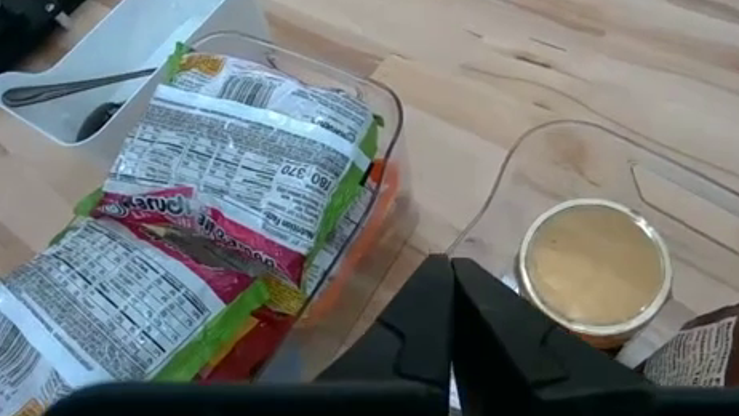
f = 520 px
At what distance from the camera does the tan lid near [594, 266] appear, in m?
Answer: Approx. 0.203 meters.
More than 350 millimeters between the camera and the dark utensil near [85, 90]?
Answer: Yes.
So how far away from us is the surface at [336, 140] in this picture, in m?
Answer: Approx. 0.262 meters.
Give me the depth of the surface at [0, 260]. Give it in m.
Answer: Approx. 0.447 meters.
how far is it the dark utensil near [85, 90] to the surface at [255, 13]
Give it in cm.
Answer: Approx. 16.2 centimeters.
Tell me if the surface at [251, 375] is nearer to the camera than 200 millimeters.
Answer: No.
